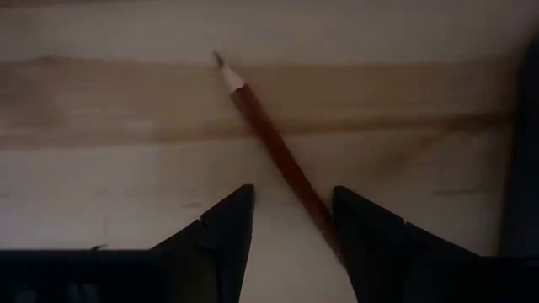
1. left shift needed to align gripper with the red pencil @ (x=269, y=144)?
Yes.
